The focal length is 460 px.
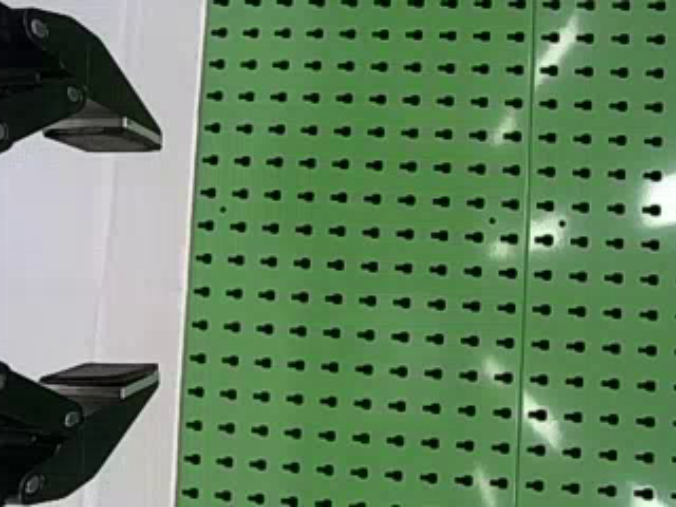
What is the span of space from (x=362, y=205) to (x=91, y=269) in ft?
1.20

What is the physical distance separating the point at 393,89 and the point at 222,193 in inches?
11.82

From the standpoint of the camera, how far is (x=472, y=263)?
2.135ft

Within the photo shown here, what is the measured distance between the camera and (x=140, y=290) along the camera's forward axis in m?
0.59

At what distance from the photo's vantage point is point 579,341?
0.63 meters

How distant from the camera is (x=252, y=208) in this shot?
0.69m

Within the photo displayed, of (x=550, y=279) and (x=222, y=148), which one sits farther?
(x=222, y=148)

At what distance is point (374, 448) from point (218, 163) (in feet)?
1.58

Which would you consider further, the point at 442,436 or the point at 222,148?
the point at 222,148

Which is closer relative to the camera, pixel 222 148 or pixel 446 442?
pixel 446 442

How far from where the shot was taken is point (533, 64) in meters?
0.66

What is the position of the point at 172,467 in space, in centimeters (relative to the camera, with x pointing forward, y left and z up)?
(67.2, 24.2, -31.5)

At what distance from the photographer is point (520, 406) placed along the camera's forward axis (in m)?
0.63

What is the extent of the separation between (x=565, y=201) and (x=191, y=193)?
0.55m

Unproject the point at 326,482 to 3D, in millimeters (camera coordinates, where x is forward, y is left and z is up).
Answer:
(656, 16, -332)

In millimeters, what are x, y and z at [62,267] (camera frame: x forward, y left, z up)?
(552, 327, -16)

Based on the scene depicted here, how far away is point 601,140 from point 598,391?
35.9 centimetres

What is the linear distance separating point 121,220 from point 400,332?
405 millimetres

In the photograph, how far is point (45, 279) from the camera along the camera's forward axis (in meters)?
0.54

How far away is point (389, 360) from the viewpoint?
65.6cm

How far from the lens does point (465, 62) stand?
2.200ft
